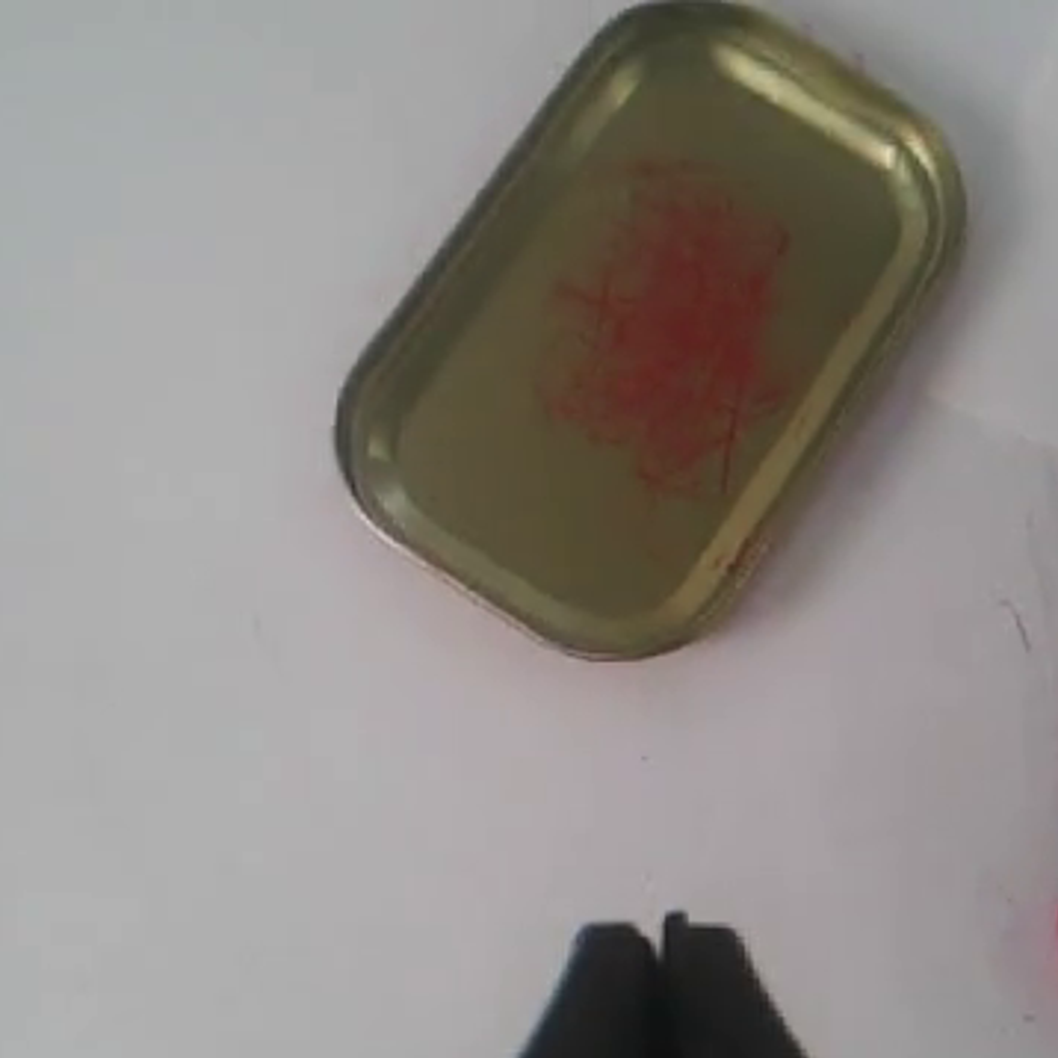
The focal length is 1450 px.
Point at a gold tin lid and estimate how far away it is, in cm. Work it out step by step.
Location: (586, 421)
Endpoints: (474, 205), (828, 441)
Size in pixels = sqrt((828 - 474)**2 + (441 - 205)**2) = 425 px
True size ~ 8.5 cm
Depth = focal length * true size / size in pixels = 1450 * 8.5 / 425 = 29.0 cm
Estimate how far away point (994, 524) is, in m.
0.287
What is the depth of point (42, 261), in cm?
28.7
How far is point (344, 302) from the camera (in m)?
0.289
